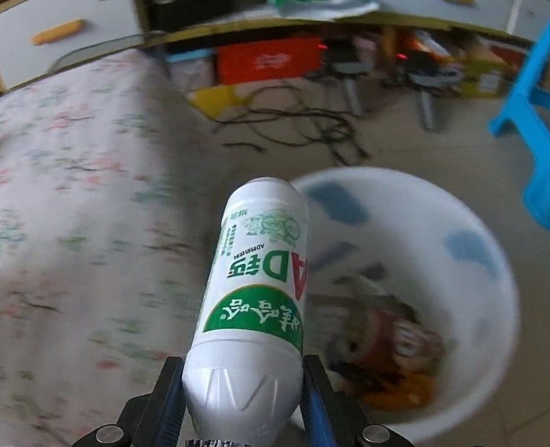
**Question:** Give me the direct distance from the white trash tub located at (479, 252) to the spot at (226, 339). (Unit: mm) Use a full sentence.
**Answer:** The spot at (226, 339) lies at a distance from the white trash tub located at (479, 252) of about 199 mm.

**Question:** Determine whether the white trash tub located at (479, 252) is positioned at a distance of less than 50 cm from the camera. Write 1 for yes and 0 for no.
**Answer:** 1

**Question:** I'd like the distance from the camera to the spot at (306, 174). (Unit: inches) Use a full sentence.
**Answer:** The distance between the lens and the spot at (306, 174) is 26.1 in.

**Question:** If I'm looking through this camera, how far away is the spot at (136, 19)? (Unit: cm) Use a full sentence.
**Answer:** The spot at (136, 19) sits 62.5 cm from the camera.

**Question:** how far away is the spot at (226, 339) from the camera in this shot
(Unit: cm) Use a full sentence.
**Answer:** Relative to the camera, the spot at (226, 339) sits at a depth of 9.4 cm.

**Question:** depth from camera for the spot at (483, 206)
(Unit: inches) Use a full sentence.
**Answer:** The z-distance from the camera to the spot at (483, 206) is 24.8 in.

